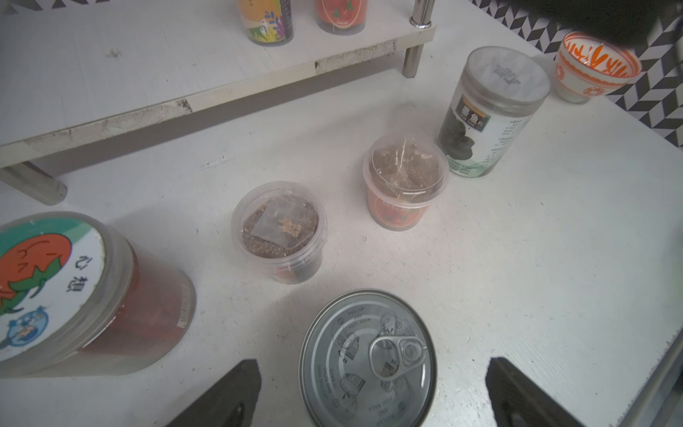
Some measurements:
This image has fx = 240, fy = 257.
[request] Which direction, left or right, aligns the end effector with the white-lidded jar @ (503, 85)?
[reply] Easy: right.
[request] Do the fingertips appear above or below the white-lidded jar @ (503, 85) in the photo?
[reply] In the photo, the fingertips are below the white-lidded jar @ (503, 85).
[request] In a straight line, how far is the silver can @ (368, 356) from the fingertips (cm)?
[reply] 4.1 cm.
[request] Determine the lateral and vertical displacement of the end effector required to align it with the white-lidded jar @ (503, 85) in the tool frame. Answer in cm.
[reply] Go 13.3 cm to the right and 10.0 cm up.
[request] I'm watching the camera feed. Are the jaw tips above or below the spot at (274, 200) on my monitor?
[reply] In the 2D image, the jaw tips are below the spot at (274, 200).
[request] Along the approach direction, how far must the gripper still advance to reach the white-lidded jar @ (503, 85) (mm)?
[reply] Something like 196 mm.
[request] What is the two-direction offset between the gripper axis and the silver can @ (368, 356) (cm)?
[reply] The in-plane displacement from the gripper axis to the silver can @ (368, 356) amounts to 0.3 cm to the right and 3.1 cm down.
